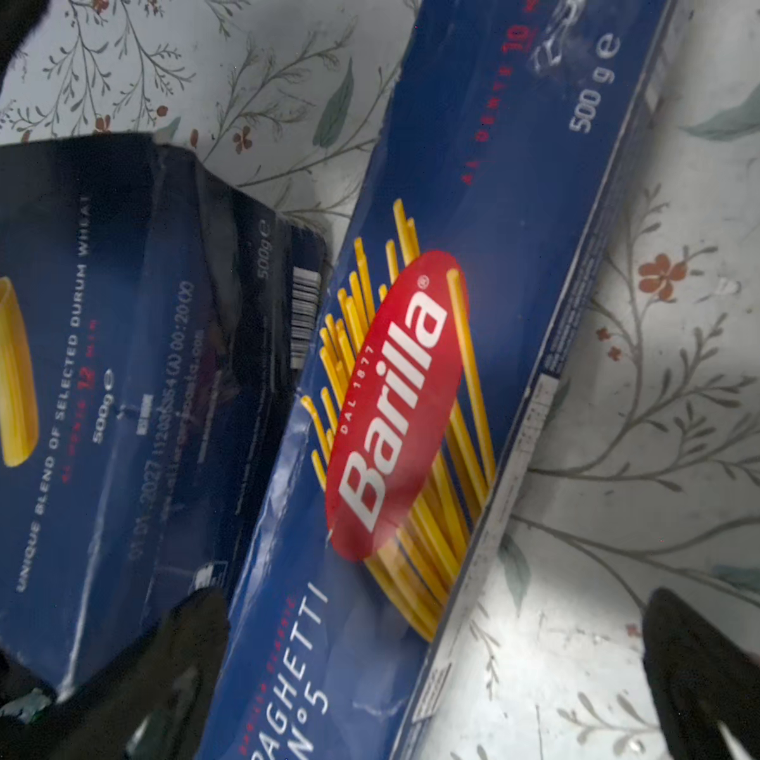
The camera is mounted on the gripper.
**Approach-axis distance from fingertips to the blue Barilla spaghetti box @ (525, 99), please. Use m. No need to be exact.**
0.06

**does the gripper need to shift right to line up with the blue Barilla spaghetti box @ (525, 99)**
Yes.

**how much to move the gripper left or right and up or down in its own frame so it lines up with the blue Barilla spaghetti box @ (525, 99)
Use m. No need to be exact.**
0.02 right and 0.10 up

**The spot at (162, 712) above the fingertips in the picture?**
No.

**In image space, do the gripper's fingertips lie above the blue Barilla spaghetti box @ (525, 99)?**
No.

